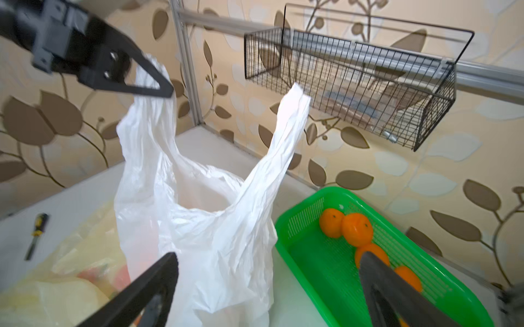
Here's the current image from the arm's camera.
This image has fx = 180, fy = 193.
How far past the fingertips, in the pointing direction, is the orange at (357, 228)? I need it in cm. Number only. Answer: 26.9
In which direction and by how much should the end effector translate sideways to align with the white bag at (179, 187)? I need it in cm. Number only. Use signs: + is right. Answer: -14.5
gap between jaw tips and the green basket at (319, 258)? I need it in cm. Number only. Answer: 44.1
Approach-axis distance from fingertips to the white bag at (179, 187), please. I need it in cm. Number only. Answer: 18.7
